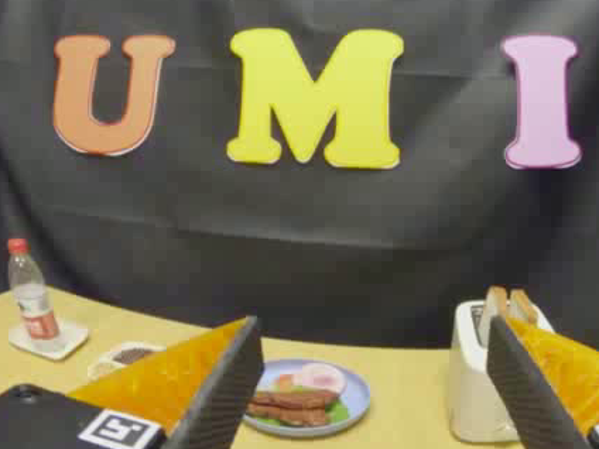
Input: How far away does the bottle at (34, 295) sit from the point where this was shot? Tell me briefly.
Output: From the lens, the bottle at (34, 295) is about 63 centimeters away.
Input: What is the depth value of the spot at (233, 55)? Tell me briefly.
Output: Seen from the camera, the spot at (233, 55) lies at a depth of 86 centimeters.
Input: Let me know whether the spot at (60, 88) is farther from the camera than 210 centimeters. True or false?
Output: False.
Input: Depth reading at the spot at (397, 350)? Tell me briefly.
Output: The spot at (397, 350) sits 77 centimeters from the camera.
